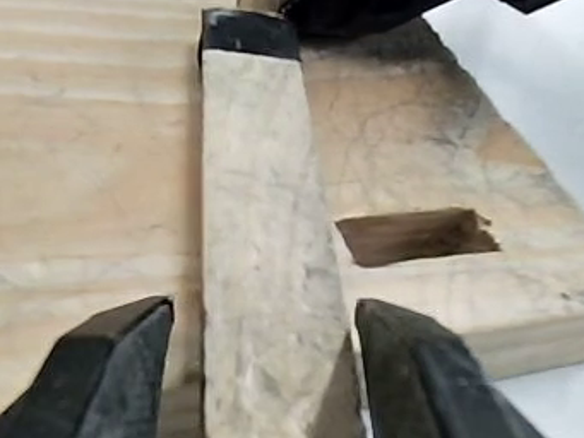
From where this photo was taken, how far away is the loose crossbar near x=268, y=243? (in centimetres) About 10.8 centimetres
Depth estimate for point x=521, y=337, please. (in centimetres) About 12.0 centimetres
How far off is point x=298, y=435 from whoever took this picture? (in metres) About 0.078 metres
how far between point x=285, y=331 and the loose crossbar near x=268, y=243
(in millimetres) About 20 millimetres
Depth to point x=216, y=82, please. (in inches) About 5.3 inches
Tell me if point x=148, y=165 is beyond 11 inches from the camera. No
